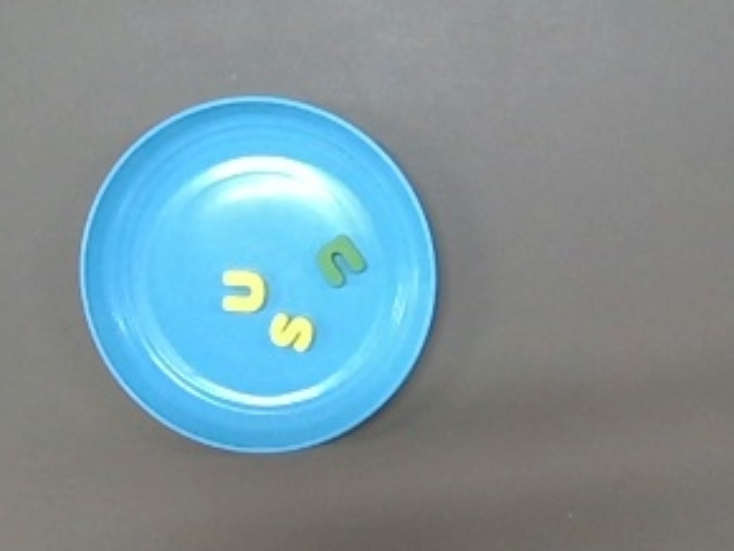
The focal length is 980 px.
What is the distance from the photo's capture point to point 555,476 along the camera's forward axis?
568 mm

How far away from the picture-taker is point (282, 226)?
0.56 meters

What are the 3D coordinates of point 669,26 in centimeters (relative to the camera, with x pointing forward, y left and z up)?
(54.1, -16.6, 13.7)

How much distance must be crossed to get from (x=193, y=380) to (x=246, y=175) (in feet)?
0.40

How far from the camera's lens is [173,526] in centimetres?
58.5

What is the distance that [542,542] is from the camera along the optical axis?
57.2 cm

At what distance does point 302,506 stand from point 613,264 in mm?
231

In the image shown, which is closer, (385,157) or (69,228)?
(385,157)

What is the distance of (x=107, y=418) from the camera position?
1.908 feet

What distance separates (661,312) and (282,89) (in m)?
0.25

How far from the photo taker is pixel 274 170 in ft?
1.82

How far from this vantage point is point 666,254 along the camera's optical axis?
0.55 meters

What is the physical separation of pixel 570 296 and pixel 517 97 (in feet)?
0.38

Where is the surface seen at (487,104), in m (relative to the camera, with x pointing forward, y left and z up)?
(0.552, -0.067, 0.095)

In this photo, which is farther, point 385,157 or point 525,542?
point 525,542

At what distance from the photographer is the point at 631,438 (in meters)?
0.56

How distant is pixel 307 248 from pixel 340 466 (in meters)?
0.13

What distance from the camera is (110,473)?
58.5cm

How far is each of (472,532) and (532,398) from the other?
88mm

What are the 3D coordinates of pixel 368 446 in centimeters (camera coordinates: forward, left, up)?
(57.3, -0.1, -10.1)
